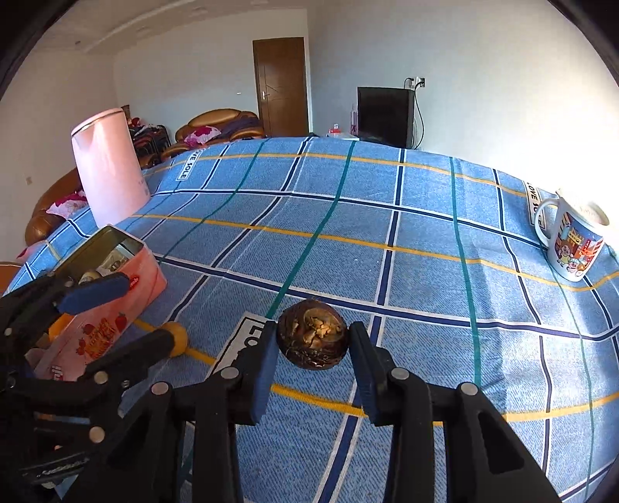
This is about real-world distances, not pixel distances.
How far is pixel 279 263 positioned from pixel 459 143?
1372 millimetres

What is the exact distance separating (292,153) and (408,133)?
50.14 inches

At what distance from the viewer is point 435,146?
1221 millimetres

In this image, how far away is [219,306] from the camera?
179 millimetres

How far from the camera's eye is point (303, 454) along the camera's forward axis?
0.10 m

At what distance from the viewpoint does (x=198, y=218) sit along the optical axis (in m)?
0.29

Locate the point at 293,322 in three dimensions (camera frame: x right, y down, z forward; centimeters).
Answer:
(-0.9, 2.6, 10.9)

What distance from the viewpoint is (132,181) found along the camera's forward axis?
1.083 feet

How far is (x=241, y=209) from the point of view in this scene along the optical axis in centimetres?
30.1

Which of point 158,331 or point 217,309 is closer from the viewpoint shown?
point 158,331

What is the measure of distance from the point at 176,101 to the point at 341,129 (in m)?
2.87

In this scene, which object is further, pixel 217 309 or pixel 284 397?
pixel 217 309

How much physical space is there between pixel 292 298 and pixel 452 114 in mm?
1451

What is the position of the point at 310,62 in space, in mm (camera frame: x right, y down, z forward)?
(-40, -3547, 2996)

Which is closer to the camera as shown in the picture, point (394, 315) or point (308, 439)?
point (308, 439)

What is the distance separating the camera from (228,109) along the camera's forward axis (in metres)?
3.02

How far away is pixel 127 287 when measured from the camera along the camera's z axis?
0.13 meters

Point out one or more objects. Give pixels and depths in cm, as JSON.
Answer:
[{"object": "tin", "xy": [134, 286], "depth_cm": 16.6}, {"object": "dark brown round fruit", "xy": [311, 334], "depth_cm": 10.2}]
